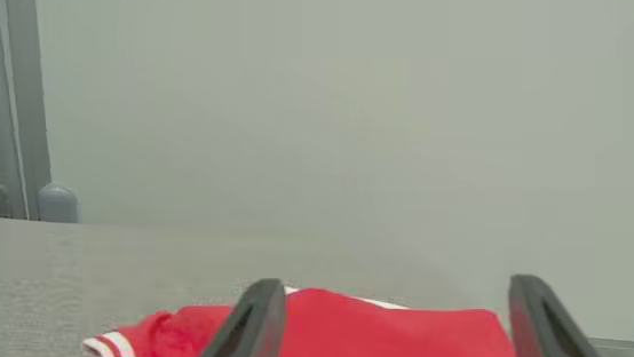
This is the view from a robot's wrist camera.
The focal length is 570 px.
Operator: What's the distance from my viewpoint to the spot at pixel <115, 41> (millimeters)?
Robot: 640 millimetres
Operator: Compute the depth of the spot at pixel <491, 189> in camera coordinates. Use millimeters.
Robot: 747 millimetres
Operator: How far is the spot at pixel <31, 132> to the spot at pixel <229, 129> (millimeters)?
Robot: 223 millimetres
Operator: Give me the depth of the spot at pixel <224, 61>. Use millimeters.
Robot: 653 millimetres
